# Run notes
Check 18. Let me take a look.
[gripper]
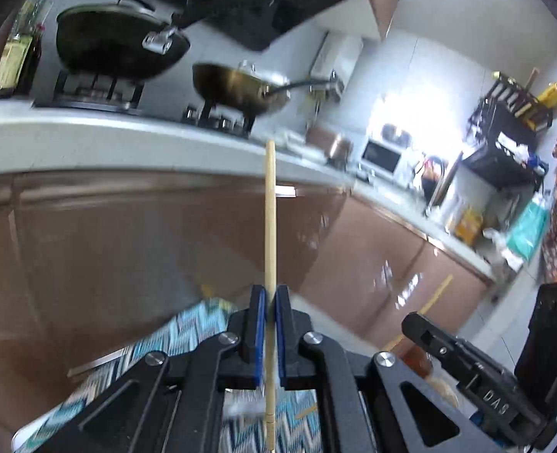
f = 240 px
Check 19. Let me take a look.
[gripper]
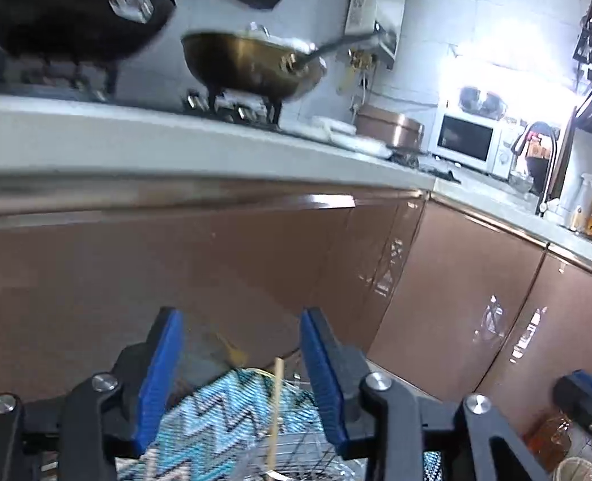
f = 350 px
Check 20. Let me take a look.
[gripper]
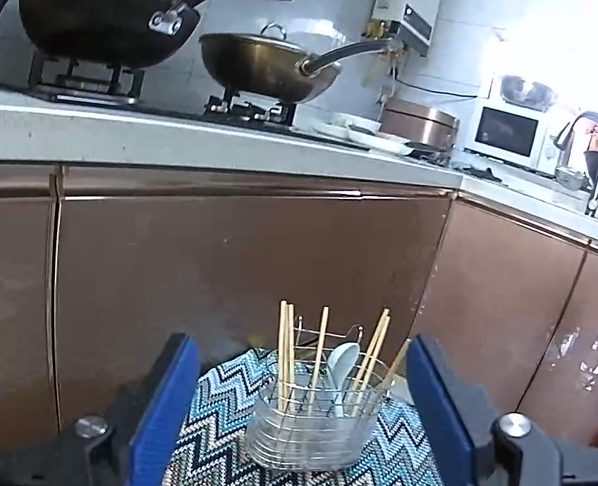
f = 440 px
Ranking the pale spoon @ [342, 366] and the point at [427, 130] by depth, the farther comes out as the point at [427, 130].
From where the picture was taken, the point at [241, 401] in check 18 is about 0.242 m away.
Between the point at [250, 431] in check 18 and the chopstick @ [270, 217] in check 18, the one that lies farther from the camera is the point at [250, 431] in check 18.
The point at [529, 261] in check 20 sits 1.156 m from the camera.
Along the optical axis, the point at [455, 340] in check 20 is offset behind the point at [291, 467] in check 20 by 0.866 m.
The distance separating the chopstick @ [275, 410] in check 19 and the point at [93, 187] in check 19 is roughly 0.230 m.
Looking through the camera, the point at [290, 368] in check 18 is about 0.067 m away.
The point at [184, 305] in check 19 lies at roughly 0.356 m from the camera.
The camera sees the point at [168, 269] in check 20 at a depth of 0.506 m.
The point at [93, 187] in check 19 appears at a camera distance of 0.221 m.
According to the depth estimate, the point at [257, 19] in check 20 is 1.156 m from the camera.
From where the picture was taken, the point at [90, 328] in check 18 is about 0.238 m away.
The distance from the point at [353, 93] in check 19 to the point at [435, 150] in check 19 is 0.481 m.
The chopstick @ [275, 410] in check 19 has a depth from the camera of 0.268 m.
